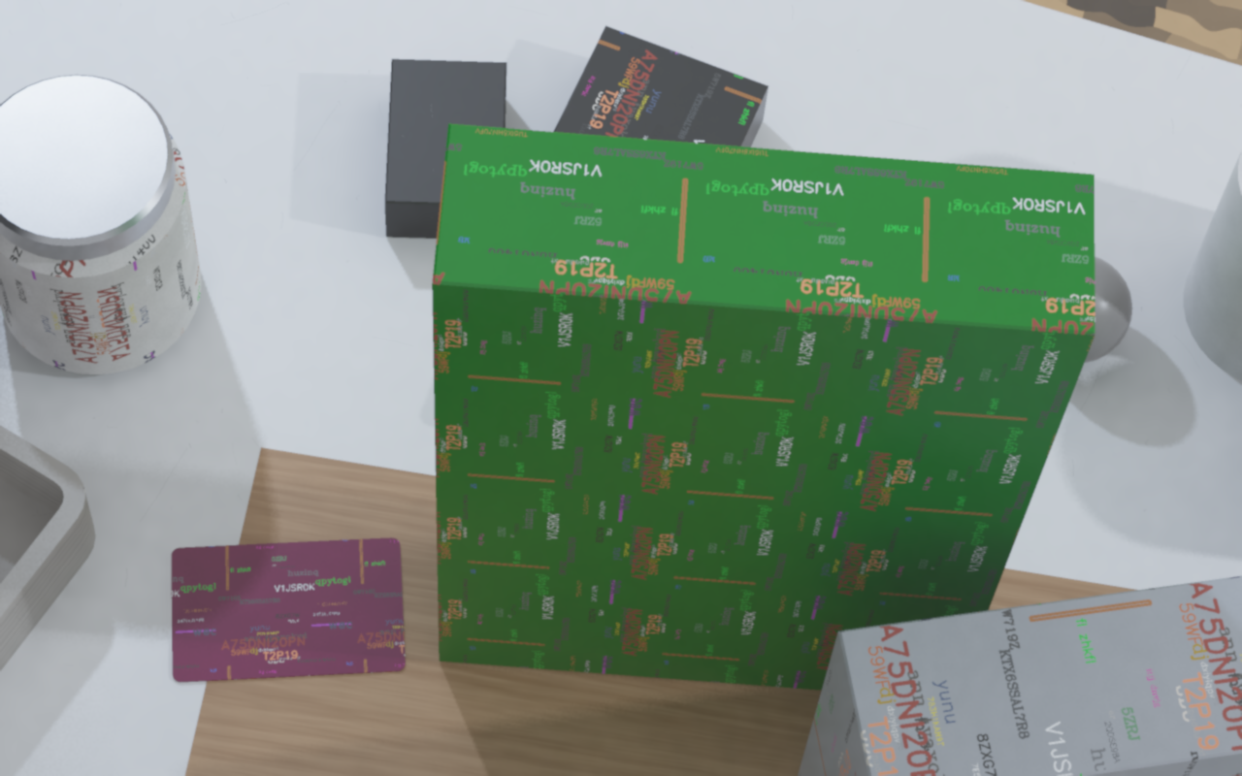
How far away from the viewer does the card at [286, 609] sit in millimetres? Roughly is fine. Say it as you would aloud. one thousand one hundred eighty-five millimetres
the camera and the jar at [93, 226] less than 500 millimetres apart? no
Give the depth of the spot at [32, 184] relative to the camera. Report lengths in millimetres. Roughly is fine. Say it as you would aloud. one thousand one hundred forty-three millimetres
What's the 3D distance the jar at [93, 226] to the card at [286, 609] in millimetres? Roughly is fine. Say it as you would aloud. one hundred sixty-two millimetres
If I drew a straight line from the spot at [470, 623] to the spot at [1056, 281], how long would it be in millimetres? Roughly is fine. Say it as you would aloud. three hundred eight millimetres
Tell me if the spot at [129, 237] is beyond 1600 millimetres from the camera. no
